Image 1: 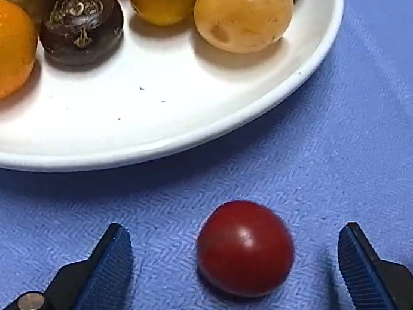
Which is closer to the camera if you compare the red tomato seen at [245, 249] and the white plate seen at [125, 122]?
red tomato
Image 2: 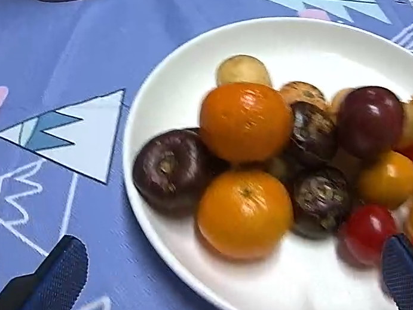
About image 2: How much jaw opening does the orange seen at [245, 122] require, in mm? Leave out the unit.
44
